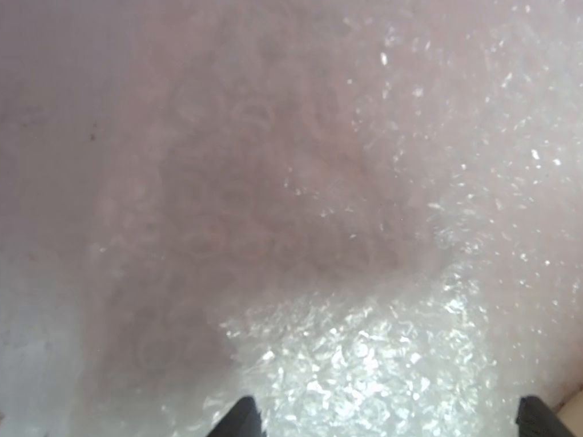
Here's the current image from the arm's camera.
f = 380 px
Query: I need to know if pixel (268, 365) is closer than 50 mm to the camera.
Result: No.
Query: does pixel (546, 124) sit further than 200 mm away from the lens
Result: No.
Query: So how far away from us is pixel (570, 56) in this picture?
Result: 104 mm.
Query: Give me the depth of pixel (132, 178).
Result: 98 mm.
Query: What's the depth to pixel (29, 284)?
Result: 100 mm.
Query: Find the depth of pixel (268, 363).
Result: 114 mm.
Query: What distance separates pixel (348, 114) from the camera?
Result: 100 mm.
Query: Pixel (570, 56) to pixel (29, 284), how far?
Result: 155 mm.
